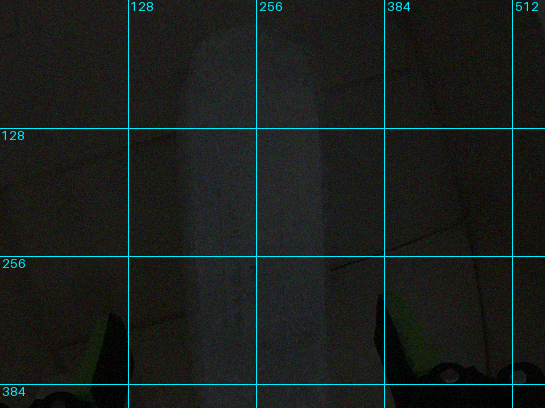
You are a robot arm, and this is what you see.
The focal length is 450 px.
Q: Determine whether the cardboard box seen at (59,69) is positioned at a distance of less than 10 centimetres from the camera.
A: no
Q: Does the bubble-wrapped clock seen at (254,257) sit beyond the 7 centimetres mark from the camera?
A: yes
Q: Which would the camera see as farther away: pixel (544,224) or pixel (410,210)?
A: pixel (410,210)
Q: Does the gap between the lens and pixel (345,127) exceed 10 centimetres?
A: yes
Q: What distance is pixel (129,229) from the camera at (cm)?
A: 22.9 centimetres
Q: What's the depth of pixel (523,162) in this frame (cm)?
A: 17.5 centimetres
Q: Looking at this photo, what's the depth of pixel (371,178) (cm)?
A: 23.8 centimetres
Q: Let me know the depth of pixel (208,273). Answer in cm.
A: 16.0 centimetres
